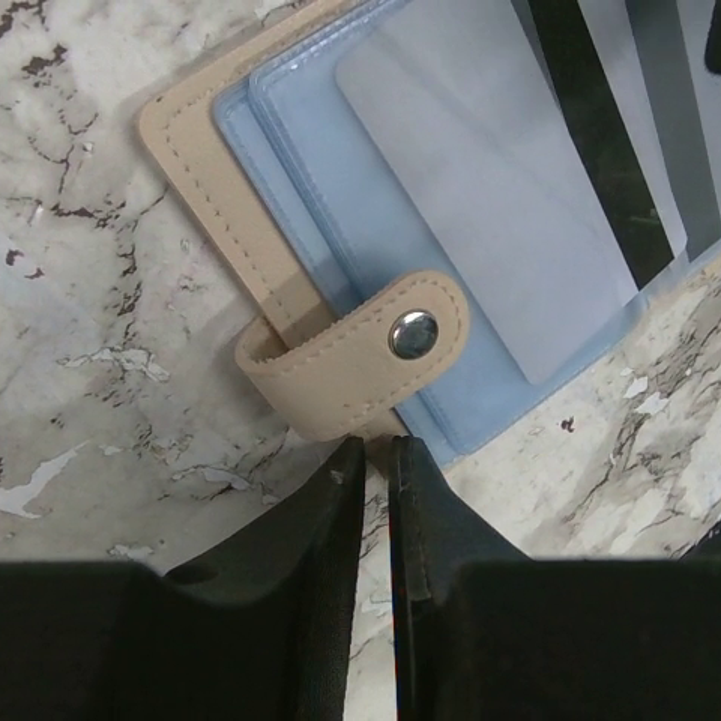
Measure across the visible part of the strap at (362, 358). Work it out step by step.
True span ≈ 4.0 cm
Endpoints: (260, 390), (469, 326)
Span in the image = √((469 - 260)² + (390 - 326)²) = 219 px
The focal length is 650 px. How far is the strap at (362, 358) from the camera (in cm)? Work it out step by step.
Depth = focal length · true span / span in the image = 650 · 4.0 / 219 = 11.9 cm
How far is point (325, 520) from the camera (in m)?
0.09
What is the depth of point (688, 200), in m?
0.16
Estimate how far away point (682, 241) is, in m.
0.16
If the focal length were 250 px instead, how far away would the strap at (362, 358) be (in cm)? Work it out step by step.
Depth = focal length · true span / span in the image = 250 · 4.0 / 219 = 4.6 cm
